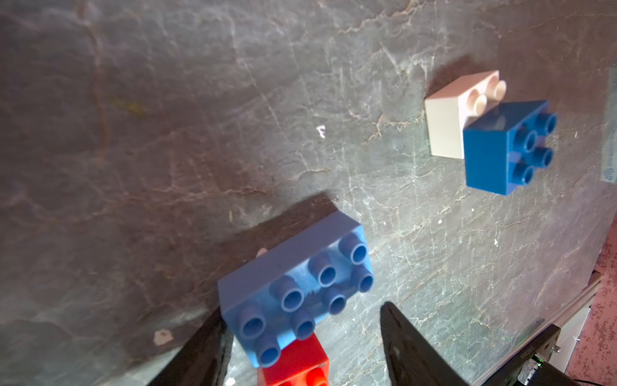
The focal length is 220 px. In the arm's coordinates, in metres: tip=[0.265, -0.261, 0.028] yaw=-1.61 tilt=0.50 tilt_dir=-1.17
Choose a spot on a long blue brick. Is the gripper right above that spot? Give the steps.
Long blue brick: at (504, 140)
Going straight down, the gripper lands at: (306, 314)
Gap right in the image ≈ 0.089 m
Gap up in the image ≈ 0.070 m
Image right, in the arm's axes = (cos(yaw), sin(yaw)) = (cos(-1.61), sin(-1.61)) = (-0.039, -0.999)
Image up, in the arm's axes = (-sin(yaw), cos(yaw)) = (0.999, -0.039)
Move = gap right * image right + gap up * image up = 0.089 * (-0.039, -0.999) + 0.070 * (0.999, -0.039) = (0.066, -0.092) m
Goal = tip + move = (0.265, -0.261) + (0.066, -0.092) = (0.331, -0.353) m
Length of the move = sqrt(0.066^2 + (-0.092)^2) = 0.113 m
Lined up (within 0.02 m)? 0.113 >= 0.02, so no
